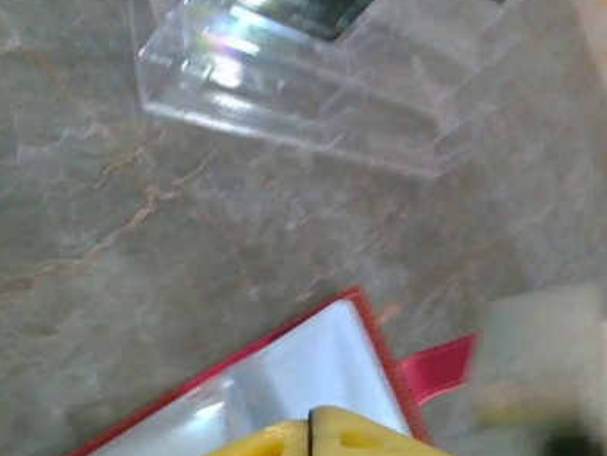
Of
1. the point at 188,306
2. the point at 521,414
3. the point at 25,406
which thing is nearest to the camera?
the point at 521,414

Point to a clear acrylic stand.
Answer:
(291, 74)

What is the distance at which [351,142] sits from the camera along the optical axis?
0.309 metres

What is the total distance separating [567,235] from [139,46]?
379mm

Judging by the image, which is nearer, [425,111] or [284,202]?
[284,202]

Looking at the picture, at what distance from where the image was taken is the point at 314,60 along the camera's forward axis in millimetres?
291

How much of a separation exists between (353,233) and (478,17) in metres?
0.144

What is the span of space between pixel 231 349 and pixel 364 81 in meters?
0.171

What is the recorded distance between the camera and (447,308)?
0.328 m

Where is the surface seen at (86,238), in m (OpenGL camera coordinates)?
(-0.069, -0.003, -0.196)

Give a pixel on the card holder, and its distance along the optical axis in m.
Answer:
[291, 370], 0.223 m

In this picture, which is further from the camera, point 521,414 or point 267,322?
point 267,322

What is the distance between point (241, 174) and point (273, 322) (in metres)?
0.062

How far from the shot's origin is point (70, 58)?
214 millimetres

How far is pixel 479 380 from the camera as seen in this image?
117 mm

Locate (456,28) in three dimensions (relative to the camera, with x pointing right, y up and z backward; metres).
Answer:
(0.082, 0.107, -0.326)

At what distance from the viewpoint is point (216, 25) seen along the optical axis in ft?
0.830

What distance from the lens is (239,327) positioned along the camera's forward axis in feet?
0.746

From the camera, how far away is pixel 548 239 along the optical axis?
455mm
